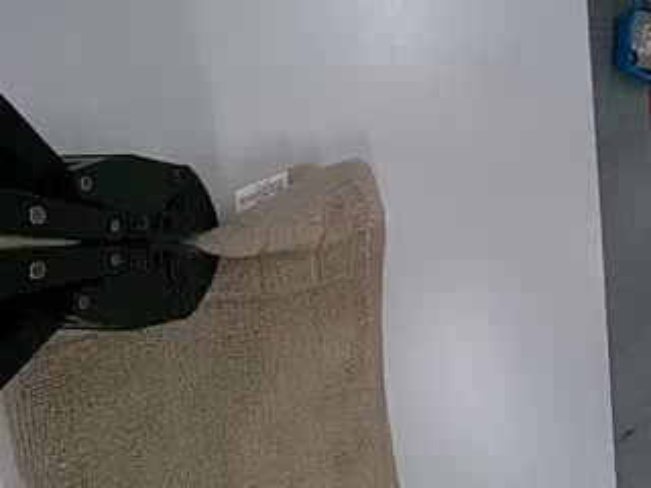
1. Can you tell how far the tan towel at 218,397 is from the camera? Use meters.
0.217m
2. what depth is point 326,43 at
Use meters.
0.225m
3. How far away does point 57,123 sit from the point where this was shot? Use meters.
0.178m
